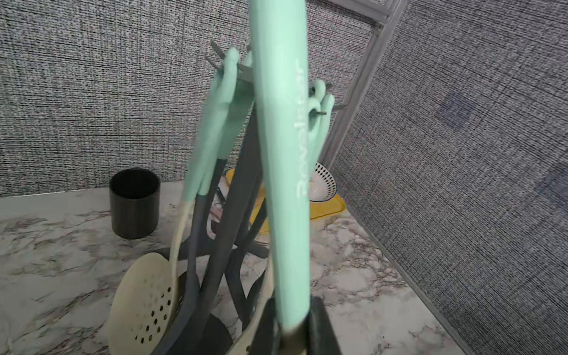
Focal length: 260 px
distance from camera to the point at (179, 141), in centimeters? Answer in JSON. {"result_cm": 61.4}
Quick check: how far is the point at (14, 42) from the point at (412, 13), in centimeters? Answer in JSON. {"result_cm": 78.4}
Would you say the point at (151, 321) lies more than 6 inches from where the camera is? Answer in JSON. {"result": true}
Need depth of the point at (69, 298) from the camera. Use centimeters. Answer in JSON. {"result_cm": 39.9}
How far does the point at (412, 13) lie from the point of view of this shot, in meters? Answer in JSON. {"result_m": 0.616}
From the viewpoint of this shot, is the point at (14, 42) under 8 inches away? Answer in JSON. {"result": false}
